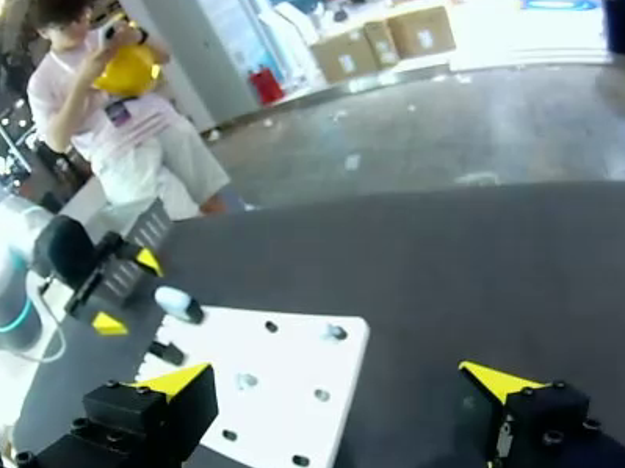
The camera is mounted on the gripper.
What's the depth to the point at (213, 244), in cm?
52.0 centimeters from the camera.
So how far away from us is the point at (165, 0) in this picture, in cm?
I'd estimate 267.4 centimeters.
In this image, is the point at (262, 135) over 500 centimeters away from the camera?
No
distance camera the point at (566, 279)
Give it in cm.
Close to 22.3 centimeters.
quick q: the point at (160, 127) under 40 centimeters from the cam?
No
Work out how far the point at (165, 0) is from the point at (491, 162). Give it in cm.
Looks like 355.1 centimeters.
